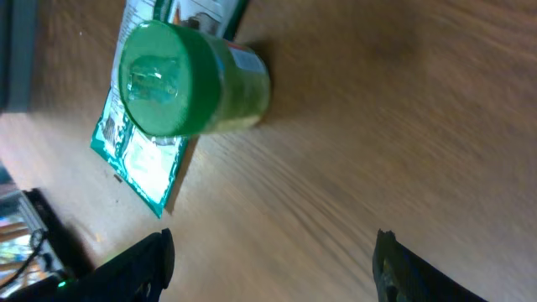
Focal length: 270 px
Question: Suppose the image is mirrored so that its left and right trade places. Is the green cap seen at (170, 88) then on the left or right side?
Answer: right

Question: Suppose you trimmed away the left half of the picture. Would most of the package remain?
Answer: no

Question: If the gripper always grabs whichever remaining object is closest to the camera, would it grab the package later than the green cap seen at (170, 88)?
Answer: yes

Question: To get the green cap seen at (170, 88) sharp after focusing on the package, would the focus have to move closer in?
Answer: yes

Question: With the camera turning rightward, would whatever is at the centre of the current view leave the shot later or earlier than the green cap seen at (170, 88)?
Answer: later

